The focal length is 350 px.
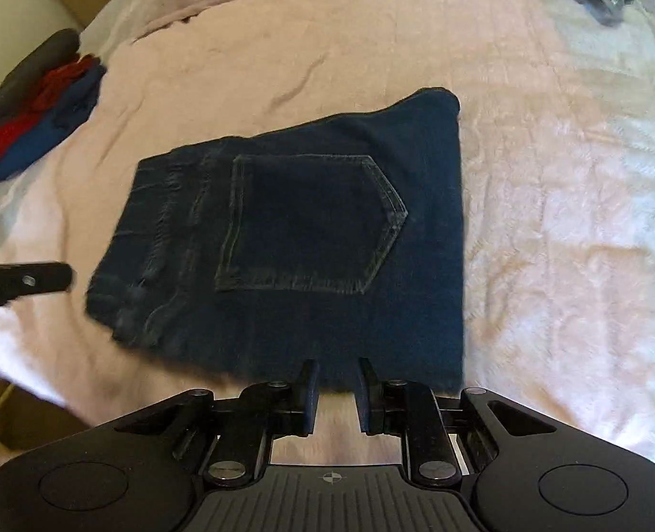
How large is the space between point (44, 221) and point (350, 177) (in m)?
0.420

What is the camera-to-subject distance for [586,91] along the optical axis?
26.9cm

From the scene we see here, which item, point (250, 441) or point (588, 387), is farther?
point (588, 387)

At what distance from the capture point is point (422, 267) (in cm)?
22.6

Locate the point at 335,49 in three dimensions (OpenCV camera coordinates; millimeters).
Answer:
(10, -262, 375)

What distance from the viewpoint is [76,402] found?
0.827ft

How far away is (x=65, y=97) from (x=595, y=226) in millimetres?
785

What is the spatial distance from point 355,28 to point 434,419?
46.1 cm

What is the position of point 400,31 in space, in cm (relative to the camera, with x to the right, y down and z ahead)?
(9.1, -29.2, 36.6)

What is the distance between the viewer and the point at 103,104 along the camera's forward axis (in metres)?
0.460

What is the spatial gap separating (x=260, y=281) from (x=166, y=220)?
113 millimetres

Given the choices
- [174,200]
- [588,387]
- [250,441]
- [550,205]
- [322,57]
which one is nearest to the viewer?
[250,441]

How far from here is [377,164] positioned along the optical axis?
0.254 m

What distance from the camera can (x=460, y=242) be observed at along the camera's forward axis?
229mm

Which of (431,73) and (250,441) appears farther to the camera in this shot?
(431,73)

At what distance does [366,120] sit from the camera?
0.877 feet

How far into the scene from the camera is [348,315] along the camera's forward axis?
0.736 feet

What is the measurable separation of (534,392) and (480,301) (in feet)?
0.235

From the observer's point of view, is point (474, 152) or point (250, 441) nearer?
point (250, 441)

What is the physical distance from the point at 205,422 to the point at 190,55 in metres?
0.540

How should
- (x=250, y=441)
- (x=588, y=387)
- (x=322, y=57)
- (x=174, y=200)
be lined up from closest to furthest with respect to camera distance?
(x=250, y=441), (x=588, y=387), (x=174, y=200), (x=322, y=57)

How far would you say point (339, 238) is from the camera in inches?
9.53

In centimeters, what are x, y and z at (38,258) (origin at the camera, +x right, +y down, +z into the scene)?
(-37.0, -1.3, 34.6)
